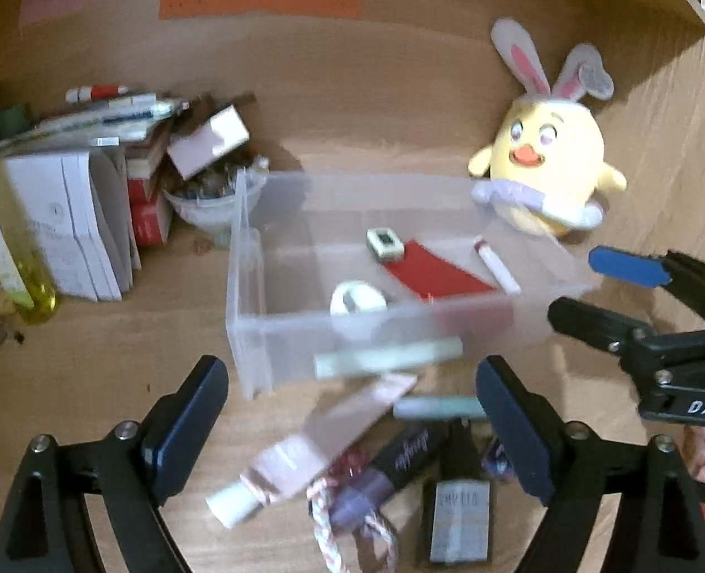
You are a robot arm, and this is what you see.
am i right that the spot at pixel [264, 105] is further from camera than the spot at pixel [348, 462]
True or false?
Answer:
True
By what amount is the spot at pixel [571, 105] deeper than the spot at pixel [377, 388] (centimetres)? Digits only.
Answer:
8.7
Work out how far the spot at pixel [438, 313] is from the camera's viewpoint. [centimetres] Digits only.
Answer:
19.0
From the camera, how far is the spot at pixel [252, 431] (centimetres)? Digits only.
Answer:
19.3
Tell me the distance from the viewpoint to the spot at pixel [153, 286]. [centimetres] Digits only.
Answer:
26.5
how far the spot at pixel [153, 286] from the spot at pixel [348, 462]
[centimetres] Digits only.
Answer:
21.6
